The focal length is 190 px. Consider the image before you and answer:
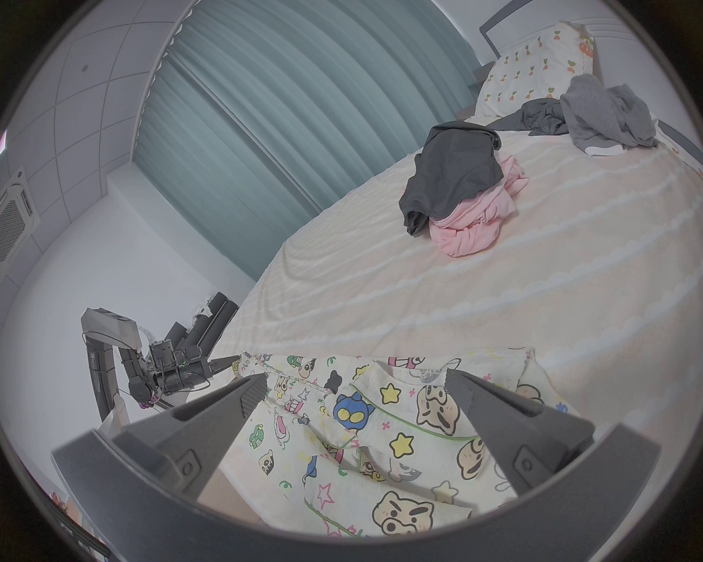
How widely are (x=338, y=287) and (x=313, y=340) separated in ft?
0.447

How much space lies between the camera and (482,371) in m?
0.126

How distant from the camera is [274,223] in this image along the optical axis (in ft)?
5.960

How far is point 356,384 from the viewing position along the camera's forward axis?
190 millimetres

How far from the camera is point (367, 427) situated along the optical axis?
0.503ft

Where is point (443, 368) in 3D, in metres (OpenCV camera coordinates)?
(0.090, 0.085, 0.164)

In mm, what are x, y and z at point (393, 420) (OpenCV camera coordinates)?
(39, 127, 147)

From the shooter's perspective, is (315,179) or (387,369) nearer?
(387,369)

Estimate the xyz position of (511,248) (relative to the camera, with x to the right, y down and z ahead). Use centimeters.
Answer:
(20.9, -4.3, 20.0)

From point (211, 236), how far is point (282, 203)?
1275mm

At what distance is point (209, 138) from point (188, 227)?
1282 millimetres

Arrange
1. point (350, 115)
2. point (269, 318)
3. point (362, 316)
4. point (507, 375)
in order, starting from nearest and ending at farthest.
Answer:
point (507, 375)
point (362, 316)
point (269, 318)
point (350, 115)

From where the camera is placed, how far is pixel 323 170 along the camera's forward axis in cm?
138.7

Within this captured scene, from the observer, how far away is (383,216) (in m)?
0.549

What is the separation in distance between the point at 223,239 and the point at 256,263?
527 millimetres

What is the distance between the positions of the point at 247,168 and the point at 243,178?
0.401ft

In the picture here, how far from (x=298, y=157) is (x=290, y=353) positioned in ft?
5.019

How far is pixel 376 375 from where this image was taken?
19.6 cm

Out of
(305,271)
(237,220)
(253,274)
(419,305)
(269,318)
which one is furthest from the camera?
(253,274)

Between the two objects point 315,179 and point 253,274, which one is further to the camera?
point 253,274

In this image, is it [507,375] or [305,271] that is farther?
[305,271]

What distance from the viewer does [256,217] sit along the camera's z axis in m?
1.797

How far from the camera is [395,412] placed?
6.03 inches
